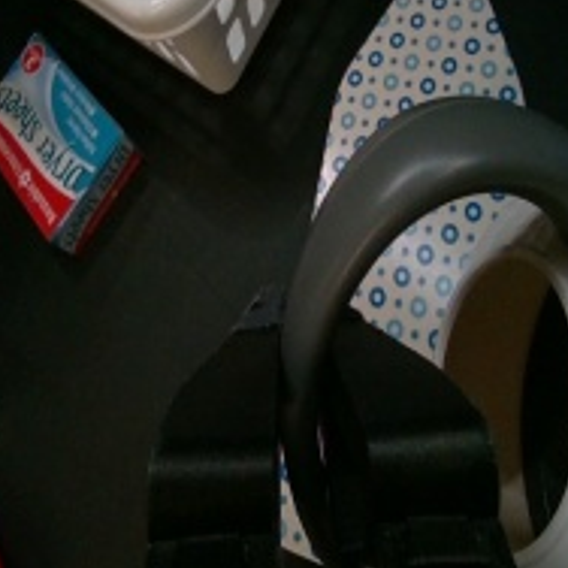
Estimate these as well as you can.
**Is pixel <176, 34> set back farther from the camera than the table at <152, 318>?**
No.

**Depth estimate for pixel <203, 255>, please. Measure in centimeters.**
About 33.3 centimeters.

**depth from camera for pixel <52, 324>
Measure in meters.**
About 0.351 meters.

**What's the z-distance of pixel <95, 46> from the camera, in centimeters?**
About 39.6 centimeters.

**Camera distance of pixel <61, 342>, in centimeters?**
About 34.7 centimeters.

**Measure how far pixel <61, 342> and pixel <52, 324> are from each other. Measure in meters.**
About 0.014 meters.

